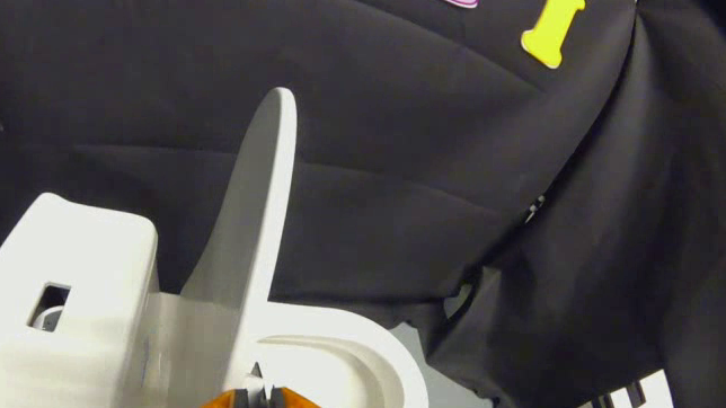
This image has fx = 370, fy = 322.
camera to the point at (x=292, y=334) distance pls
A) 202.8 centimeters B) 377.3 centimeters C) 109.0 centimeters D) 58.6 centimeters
D) 58.6 centimeters
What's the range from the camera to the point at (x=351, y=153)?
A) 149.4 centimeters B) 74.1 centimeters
B) 74.1 centimeters
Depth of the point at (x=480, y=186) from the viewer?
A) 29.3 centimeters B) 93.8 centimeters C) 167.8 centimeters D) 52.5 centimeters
B) 93.8 centimeters
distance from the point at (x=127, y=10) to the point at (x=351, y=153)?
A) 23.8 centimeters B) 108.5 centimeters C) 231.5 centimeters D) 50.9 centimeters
D) 50.9 centimeters
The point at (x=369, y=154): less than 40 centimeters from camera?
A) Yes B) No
B) No
